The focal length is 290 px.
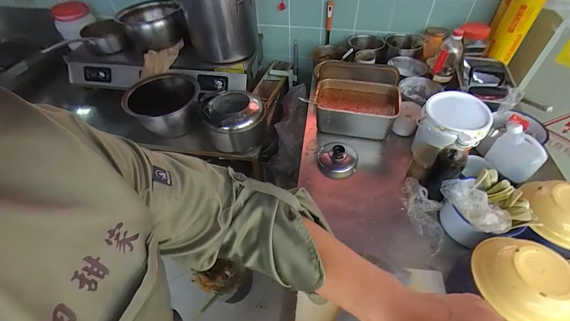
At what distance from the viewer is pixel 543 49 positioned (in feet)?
3.17

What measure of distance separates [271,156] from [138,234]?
1.09 metres

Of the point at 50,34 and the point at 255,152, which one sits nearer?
the point at 255,152

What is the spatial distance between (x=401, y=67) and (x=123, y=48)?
1159 millimetres

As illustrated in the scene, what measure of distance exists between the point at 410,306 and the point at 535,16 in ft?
3.55

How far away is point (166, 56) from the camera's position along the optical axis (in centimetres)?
123.1

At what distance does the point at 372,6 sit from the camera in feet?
3.47

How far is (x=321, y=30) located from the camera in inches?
46.10

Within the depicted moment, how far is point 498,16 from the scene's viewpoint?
0.96m

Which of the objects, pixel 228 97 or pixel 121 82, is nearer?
pixel 228 97

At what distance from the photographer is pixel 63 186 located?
7.51 inches

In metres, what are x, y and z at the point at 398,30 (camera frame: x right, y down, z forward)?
(0.445, -0.510, 1.130)

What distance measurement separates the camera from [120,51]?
4.045 feet

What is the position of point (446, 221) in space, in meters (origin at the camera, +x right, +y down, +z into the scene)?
(0.416, 0.159, 0.743)

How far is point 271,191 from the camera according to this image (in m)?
0.35

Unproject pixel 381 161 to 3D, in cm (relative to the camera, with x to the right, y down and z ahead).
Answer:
(31.0, 0.2, 91.9)

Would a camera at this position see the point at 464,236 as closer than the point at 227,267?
Yes

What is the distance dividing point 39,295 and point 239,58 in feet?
3.73

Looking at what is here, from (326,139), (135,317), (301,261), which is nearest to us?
(135,317)

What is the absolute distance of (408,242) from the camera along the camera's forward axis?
28.94 inches

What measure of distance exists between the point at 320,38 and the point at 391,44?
0.29 m

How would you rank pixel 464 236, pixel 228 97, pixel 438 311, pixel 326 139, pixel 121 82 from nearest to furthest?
pixel 438 311, pixel 464 236, pixel 326 139, pixel 228 97, pixel 121 82

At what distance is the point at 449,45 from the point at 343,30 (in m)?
0.44
